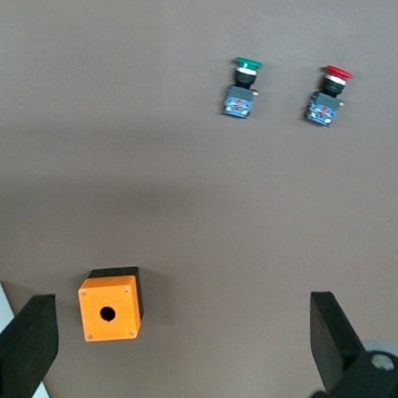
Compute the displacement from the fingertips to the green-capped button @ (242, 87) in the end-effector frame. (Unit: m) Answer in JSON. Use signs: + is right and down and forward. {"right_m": 0.06, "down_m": -0.09, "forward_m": 0.43}
